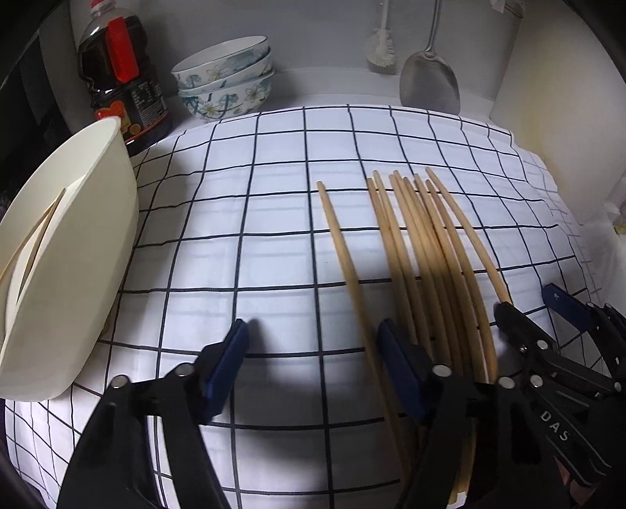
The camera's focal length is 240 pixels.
How far does pixel <303, 71> lie from the point of view of this shot?
(A) 0.161 m (B) 0.266 m (C) 0.097 m
Answer:
B
camera to pixel <377, 414> distance pls
(A) 0.100 m (B) 0.159 m (C) 0.253 m
Answer:
A
Of pixel <144, 99> and pixel <441, 264>, which sits deeper in the scene?
(A) pixel <144, 99> (B) pixel <441, 264>
Answer:
A
0.099 m — is pixel <248, 258> closer than that to the camera?
(A) No (B) Yes
Answer:
A
Compute the depth of pixel <234, 356> in camera coordinates.
(A) 0.093 m (B) 0.343 m (C) 0.179 m (D) 0.049 m
Answer:
A
what is distance of pixel <238, 205> to the camera
(A) 0.086 m (B) 0.170 m (C) 0.334 m (D) 0.657 m
Answer:
B
Measure pixel <248, 258> to pixel <377, 414>, straight line.
(A) 0.083 m (B) 0.059 m (C) 0.117 m
Answer:
C
